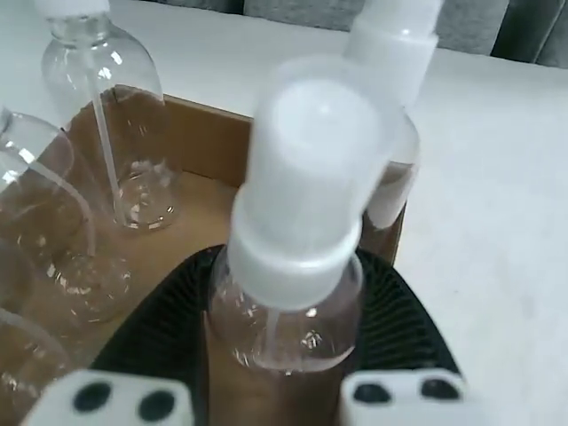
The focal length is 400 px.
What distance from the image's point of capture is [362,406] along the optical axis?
2.79 inches

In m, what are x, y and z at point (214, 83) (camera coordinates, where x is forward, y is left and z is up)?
(0.320, 0.061, 0.103)

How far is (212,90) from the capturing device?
31.5 cm

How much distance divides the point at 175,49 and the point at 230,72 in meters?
0.06

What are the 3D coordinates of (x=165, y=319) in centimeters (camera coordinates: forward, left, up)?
(9.8, 3.1, -2.6)

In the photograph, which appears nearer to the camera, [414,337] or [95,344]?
[414,337]

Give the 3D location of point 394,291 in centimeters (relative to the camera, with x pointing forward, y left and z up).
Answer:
(10.8, -2.8, -2.1)

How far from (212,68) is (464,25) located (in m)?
0.21

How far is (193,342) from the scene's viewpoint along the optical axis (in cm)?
9.4

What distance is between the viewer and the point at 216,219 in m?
0.22

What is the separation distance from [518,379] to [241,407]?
127mm

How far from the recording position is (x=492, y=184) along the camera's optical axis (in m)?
0.26

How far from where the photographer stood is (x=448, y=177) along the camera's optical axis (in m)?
0.26

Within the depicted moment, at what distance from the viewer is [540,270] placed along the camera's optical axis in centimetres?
22.3

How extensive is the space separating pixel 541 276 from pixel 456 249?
0.05 m

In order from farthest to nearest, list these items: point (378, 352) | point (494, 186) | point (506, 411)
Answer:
point (494, 186) > point (506, 411) > point (378, 352)

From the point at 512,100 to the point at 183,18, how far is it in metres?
0.29

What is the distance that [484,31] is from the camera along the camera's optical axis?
0.33m

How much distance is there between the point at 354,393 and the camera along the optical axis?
0.07m

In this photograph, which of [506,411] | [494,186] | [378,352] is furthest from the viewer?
[494,186]

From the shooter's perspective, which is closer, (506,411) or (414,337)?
(414,337)

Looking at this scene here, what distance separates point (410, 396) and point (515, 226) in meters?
0.20

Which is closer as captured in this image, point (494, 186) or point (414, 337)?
point (414, 337)
